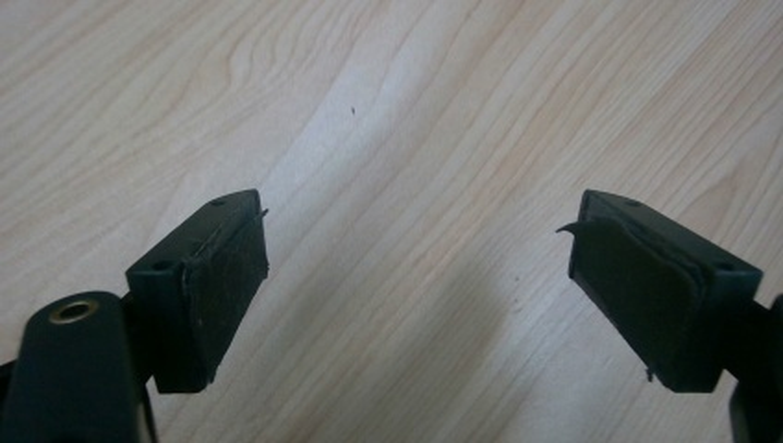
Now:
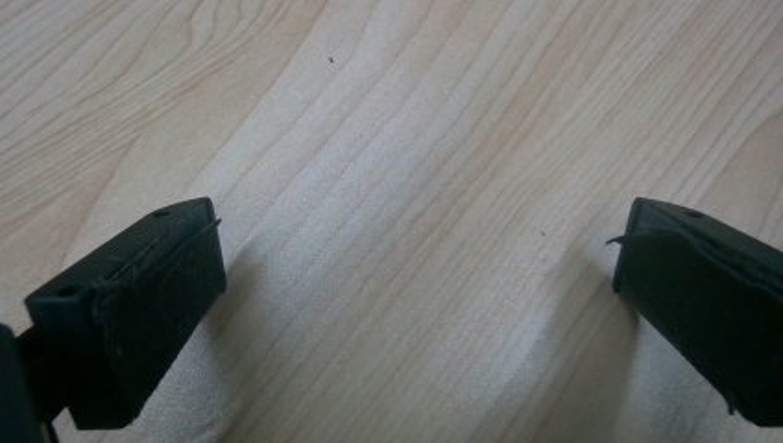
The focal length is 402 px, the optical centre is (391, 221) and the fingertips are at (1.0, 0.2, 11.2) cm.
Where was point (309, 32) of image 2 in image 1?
[334, 81]
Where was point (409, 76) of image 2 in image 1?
[418, 131]
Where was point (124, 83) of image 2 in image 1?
[173, 119]
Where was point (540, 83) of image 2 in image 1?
[528, 145]
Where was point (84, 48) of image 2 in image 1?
[136, 82]
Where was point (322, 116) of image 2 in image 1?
[343, 164]
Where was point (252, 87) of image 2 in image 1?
[283, 132]
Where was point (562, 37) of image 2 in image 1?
[551, 102]
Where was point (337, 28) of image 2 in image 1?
[358, 80]
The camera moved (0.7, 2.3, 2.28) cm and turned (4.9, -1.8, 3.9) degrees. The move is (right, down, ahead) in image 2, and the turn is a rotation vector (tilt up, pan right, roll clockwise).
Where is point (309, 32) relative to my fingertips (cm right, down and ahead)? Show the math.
In image 1: (334, 81)
Lens distortion: small
Corrected for the turn = (334, 81) rotated by (-4.9, 1.8, -3.9) degrees = (340, 123)
Disparity in y = 123 - 32 = 91 px
Pixels from centre = 123 - 221 = -98 px
Depth = (focal length · move down - pixels from centre · move ahead) / disparity = (402 · 2.3 - (-98) · 2.28) / 91 = (924.6 - (-223.44)) / 91 = 1148.04 / 91 = 12.6 cm
Right of the camera = (x - centre x) · depth / focal length = (309 - 391) · 12.6 / 402 = -2.6 cm
Down from the camera = (y - centre y) · depth / focal length = (32 - 221) · 12.6 / 402 = -5.9 cm
Offset = (right, down, depth) - fingertips = (-2.6, -5.9, 12.6) - (1.0, 0.2, 11.2) = (-3.6, -6.1, 1.4) cm
Would closing now pinch that exact spot? no
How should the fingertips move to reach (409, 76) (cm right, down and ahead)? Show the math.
In image 1: (418, 131)
Lens distortion: small
Corrected for the turn = (418, 131) rotated by (-4.9, 1.8, -3.9) degrees = (425, 164)
Disparity in y = 164 - 76 = 88 px
Pixels from centre = 164 - 221 = -57 px
Depth = (focal length · move down - pixels from centre · move ahead) / disparity = (402 · 2.3 - (-57) · 2.28) / 88 = (924.6 - (-129.96)) / 88 = 1054.56 / 88 = 12.0 cm
Right of the camera = (x - centre x) · depth / focal length = (409 - 391) · 12.0 / 402 = 0.5 cm
Down from the camera = (y - centre y) · depth / focal length = (76 - 221) · 12.0 / 402 = -4.3 cm
Offset = (right, down, depth) - fingertips = (0.5, -4.3, 12.0) - (1.0, 0.2, 11.2) = (-0.5, -4.5, 0.8) cm
Would closing now pinch that exact spot? no
